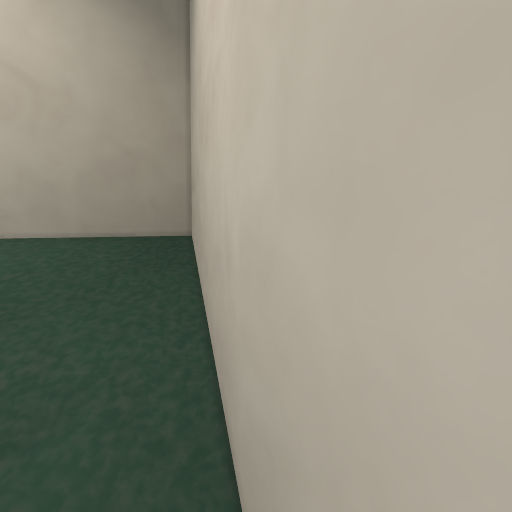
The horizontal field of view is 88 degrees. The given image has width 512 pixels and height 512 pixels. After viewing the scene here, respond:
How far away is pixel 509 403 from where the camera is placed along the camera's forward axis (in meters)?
0.12

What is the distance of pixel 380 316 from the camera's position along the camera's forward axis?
200mm

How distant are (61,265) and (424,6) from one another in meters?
2.11

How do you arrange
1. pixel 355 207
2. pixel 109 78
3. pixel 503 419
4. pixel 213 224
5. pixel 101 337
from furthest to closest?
pixel 109 78 → pixel 101 337 → pixel 213 224 → pixel 355 207 → pixel 503 419

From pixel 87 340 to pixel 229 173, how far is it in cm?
103.8

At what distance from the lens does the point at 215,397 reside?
39.74 inches

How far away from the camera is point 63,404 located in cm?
93.0

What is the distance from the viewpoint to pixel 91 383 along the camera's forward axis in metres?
1.01

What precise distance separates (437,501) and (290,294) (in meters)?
0.23

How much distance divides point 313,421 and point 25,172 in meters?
2.41

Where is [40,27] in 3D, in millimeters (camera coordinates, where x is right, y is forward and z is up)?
(-1273, 1563, 1350)

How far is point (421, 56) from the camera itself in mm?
160

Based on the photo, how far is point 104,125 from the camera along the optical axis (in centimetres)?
185.8

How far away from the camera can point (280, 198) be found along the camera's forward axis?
0.38 meters

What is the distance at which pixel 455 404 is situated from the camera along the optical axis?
14.8 cm

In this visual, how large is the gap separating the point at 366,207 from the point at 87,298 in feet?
5.37

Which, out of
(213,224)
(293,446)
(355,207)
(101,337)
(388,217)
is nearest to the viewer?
(388,217)

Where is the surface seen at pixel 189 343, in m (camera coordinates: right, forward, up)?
(-0.312, 1.240, -0.410)

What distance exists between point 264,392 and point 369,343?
33.6cm

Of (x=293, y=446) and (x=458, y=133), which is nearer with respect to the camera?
(x=458, y=133)

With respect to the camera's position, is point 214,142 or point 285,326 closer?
point 285,326

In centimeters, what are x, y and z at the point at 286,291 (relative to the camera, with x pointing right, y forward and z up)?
(4.3, 37.1, -5.0)

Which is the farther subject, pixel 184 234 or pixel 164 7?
pixel 184 234
